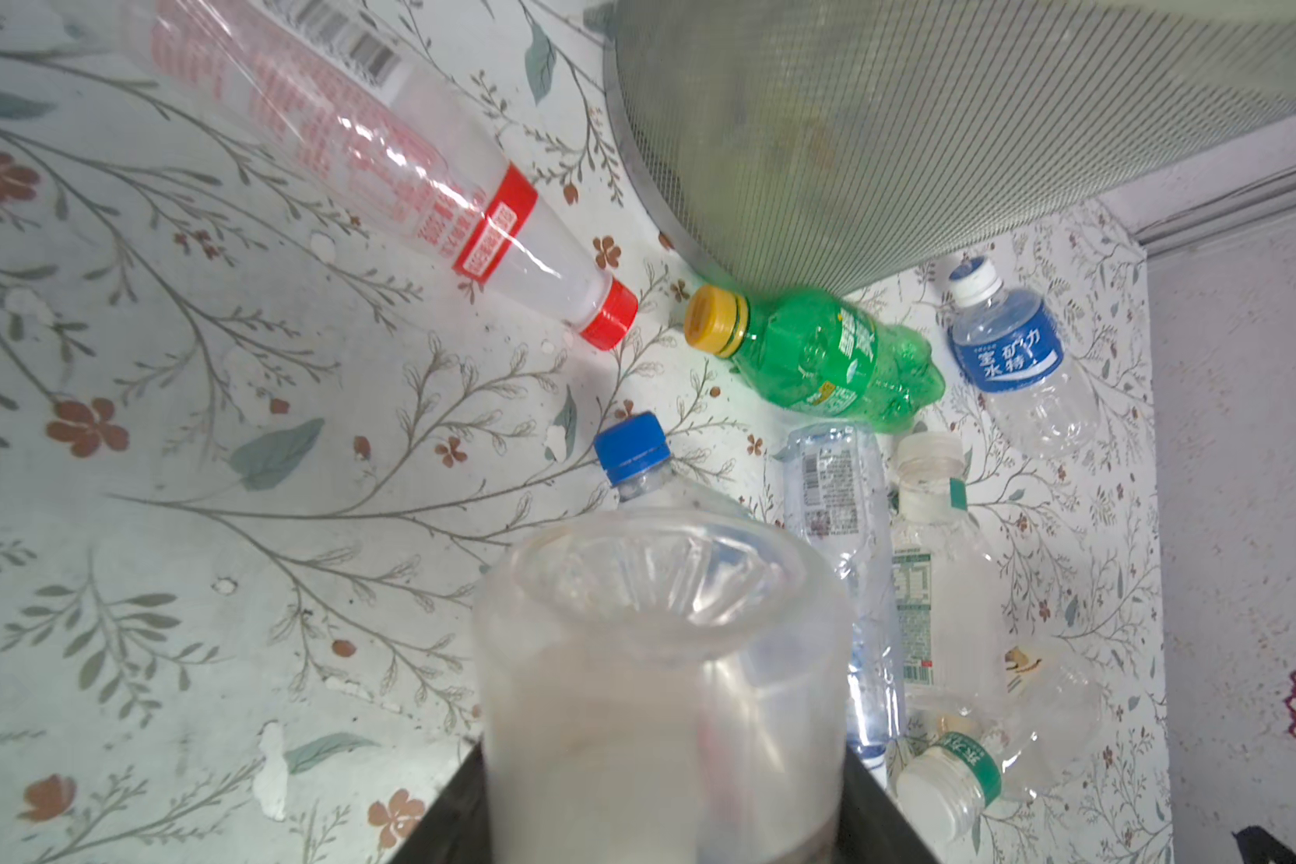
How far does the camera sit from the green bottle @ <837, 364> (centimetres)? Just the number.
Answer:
26.5
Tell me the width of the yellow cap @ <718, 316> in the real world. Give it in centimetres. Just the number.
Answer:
3.0
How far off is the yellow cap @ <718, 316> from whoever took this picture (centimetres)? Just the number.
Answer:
24.5
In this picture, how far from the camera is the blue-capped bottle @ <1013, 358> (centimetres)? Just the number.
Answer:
37.6
